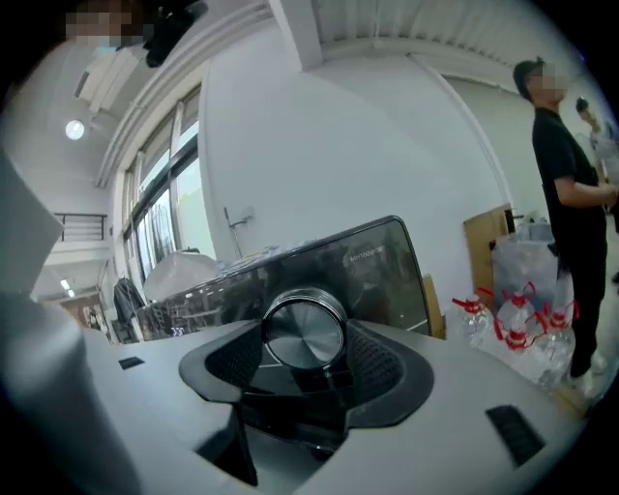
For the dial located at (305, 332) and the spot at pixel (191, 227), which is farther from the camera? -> the spot at pixel (191, 227)
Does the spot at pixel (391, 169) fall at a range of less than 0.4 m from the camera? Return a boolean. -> false
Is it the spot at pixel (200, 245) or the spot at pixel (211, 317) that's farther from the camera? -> the spot at pixel (200, 245)
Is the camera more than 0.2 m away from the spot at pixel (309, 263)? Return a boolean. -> false
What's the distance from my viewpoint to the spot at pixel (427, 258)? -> about 0.751 m
